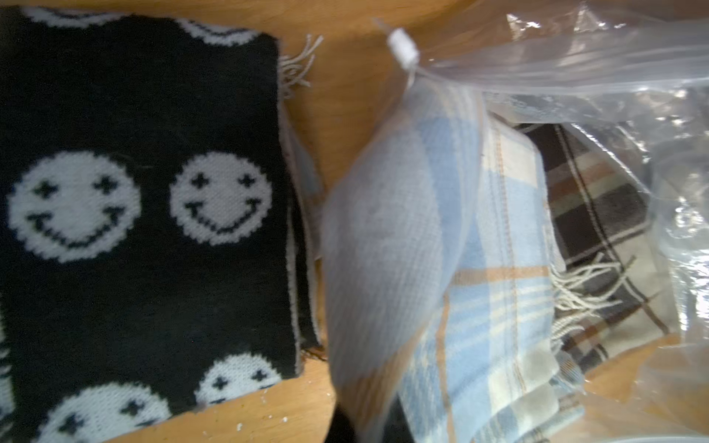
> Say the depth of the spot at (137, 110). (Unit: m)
About 0.159 m
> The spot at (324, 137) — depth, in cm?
About 28.0 cm
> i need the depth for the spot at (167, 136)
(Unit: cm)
About 16.4 cm
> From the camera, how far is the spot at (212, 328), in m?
About 0.174 m
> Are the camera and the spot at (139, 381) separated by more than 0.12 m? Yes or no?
Yes
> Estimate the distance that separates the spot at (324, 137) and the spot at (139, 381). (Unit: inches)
About 9.6 in
